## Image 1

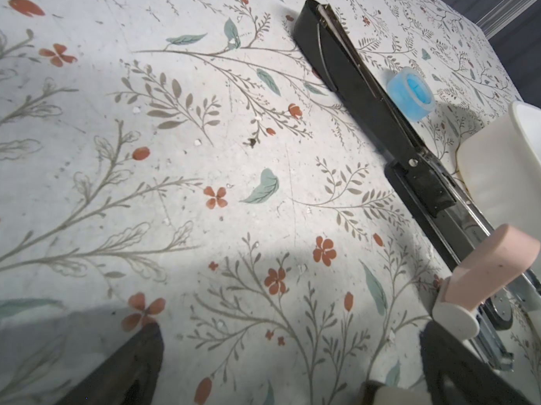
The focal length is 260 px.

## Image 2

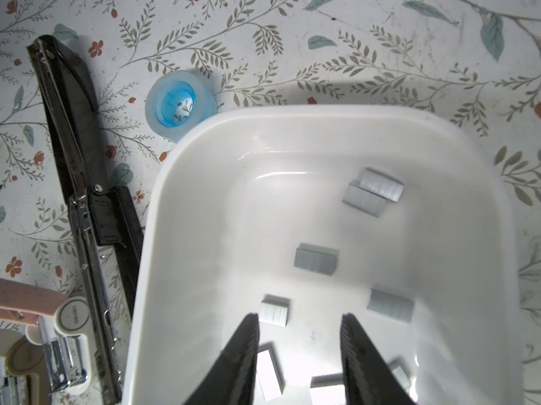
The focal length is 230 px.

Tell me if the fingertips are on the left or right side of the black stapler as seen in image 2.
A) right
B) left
A
